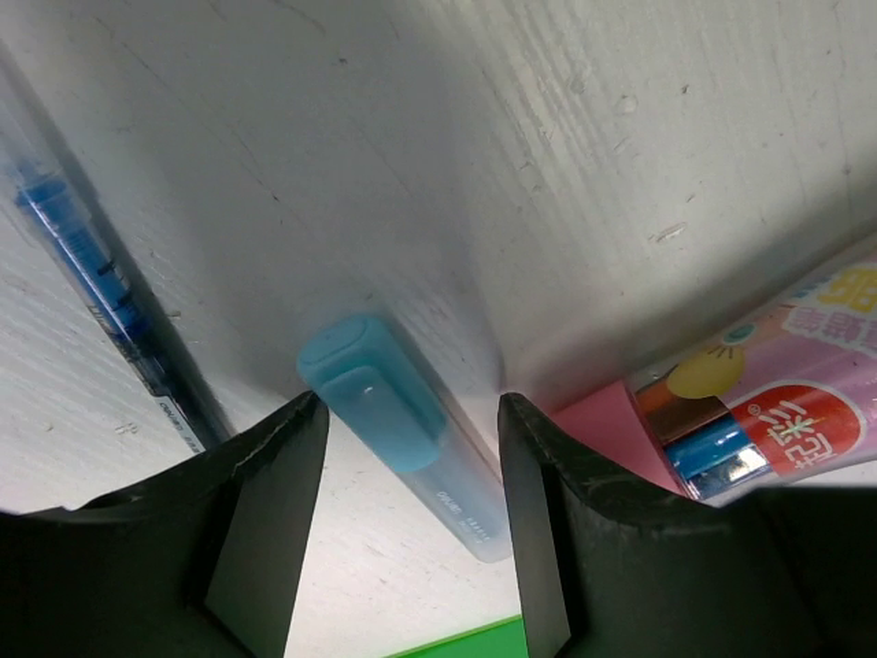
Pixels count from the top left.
If a crop box centered on the pale blue highlighter at (404, 439) were slid until it was centered on the pink tube at (795, 370), would it slide right or left?
Right.
From the camera's view, which of right or left makes the statement 'the pale blue highlighter at (404, 439) lies to the ___ of the pink tube at (795, 370)' untrue?
Right.
Rotate this image 180 degrees: would the blue pen at (96, 274) then appear lower than the pale blue highlighter at (404, 439)?
Yes.
